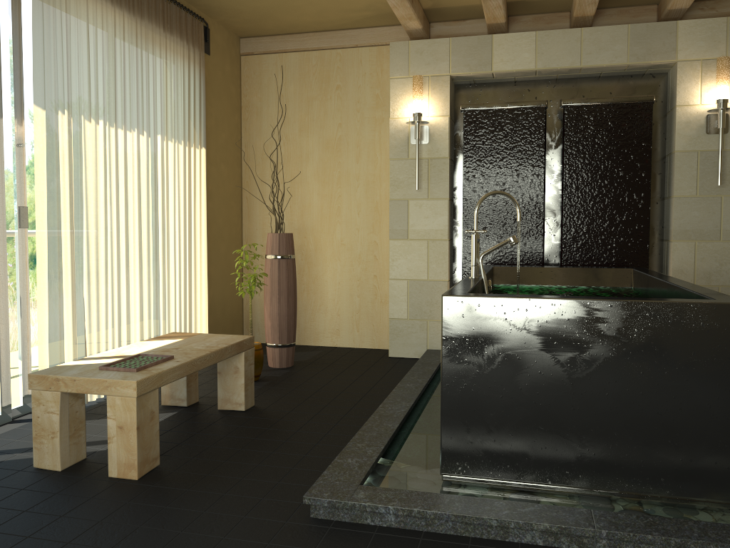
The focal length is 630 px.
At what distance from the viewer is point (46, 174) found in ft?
10.7

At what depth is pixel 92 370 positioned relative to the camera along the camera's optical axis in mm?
2689

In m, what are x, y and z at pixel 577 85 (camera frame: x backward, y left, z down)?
(-4.79, -1.61, -1.36)

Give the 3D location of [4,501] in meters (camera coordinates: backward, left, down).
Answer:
(-2.32, 1.32, 0.87)

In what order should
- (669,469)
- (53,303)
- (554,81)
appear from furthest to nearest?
(554,81) > (53,303) > (669,469)

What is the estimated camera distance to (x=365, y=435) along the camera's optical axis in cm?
283

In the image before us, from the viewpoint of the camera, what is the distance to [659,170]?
184 inches

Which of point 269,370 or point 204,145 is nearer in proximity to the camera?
point 269,370

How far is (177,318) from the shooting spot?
448cm

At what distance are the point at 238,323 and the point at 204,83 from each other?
2029 mm

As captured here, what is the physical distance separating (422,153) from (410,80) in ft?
1.83

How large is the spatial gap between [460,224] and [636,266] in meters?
1.34

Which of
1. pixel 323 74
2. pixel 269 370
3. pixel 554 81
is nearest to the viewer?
pixel 269 370

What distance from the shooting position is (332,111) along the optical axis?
5.31 m

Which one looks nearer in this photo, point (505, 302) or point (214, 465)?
point (505, 302)

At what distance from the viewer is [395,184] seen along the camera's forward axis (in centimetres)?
487

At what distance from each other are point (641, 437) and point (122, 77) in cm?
341

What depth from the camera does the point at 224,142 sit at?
5.23m

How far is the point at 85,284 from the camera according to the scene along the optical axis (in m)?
3.57

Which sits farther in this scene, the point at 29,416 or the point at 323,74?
the point at 323,74

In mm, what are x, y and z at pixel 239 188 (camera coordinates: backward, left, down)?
(-5502, 1095, -658)

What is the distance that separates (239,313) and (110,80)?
240cm

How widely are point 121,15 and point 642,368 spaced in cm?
349
